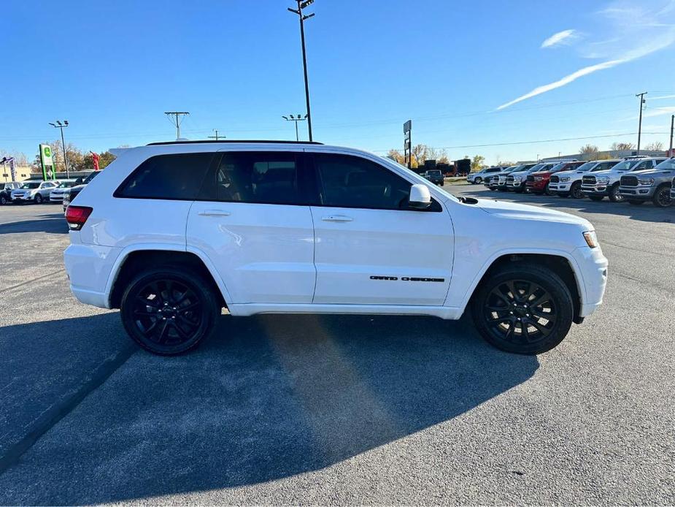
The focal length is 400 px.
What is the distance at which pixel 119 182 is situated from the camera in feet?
11.9

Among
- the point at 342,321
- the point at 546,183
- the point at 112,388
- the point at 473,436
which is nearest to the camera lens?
the point at 473,436

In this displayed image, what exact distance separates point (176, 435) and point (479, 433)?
2.02 metres

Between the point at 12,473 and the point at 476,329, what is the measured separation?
150 inches

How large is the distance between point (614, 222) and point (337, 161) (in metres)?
12.2

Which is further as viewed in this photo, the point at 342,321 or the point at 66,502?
the point at 342,321

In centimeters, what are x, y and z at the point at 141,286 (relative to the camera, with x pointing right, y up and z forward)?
(-179, -30, 363)

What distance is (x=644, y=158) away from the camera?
20.9m

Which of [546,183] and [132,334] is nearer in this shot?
[132,334]

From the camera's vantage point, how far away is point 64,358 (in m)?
3.78

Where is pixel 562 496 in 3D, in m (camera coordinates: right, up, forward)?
(1.20, -1.30, 2.12)

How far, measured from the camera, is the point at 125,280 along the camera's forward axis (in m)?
3.79

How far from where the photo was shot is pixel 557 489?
2.17m

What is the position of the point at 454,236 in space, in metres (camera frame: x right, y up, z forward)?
(1.03, 0.15, 3.49)

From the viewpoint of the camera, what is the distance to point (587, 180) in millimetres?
19047

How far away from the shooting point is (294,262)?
3.53 m

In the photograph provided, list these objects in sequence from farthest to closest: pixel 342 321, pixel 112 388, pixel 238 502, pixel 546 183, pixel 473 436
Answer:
1. pixel 546 183
2. pixel 342 321
3. pixel 112 388
4. pixel 473 436
5. pixel 238 502

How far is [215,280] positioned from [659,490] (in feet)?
11.0

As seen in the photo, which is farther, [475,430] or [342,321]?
[342,321]

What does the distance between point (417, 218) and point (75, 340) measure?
374cm

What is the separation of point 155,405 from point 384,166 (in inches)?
106

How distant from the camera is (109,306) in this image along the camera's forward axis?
3.74 m

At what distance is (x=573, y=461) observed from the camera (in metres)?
2.37
